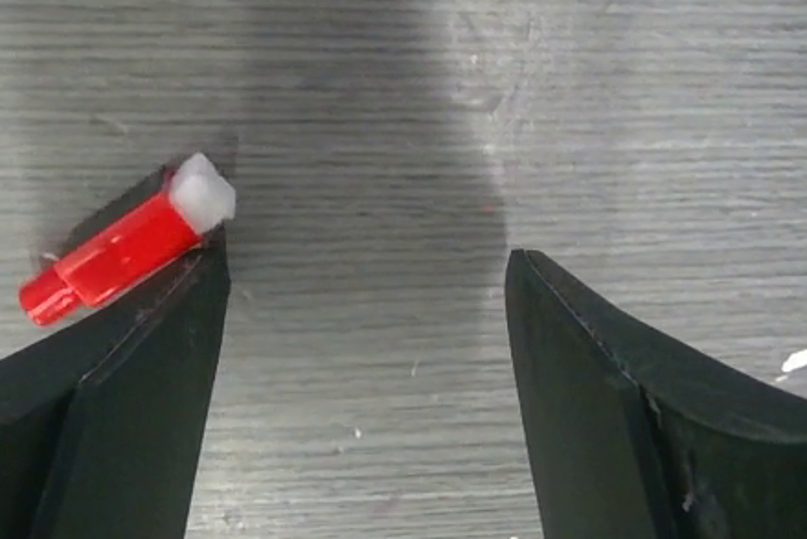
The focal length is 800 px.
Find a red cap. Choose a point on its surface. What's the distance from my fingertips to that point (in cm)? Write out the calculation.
Where the fingertips would meet: pixel (360, 268), depth ≈ 14.9 cm
Red cap: pixel (122, 243), depth ≈ 13.9 cm
Ahead = object depth - fingertip depth = 13.9 - 14.9 = -1.0 cm
Right of the fingertips ≈ -4.1 cm
Down from the fingertips ≈ -0.5 cm
Total distance = √(ahead² + right² + down²) = √((-1.0)² + (-4.1)² + (-0.5)²) = 4.2 cm
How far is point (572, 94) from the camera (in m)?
0.148
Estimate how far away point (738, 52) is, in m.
0.149
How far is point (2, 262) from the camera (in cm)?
14.5
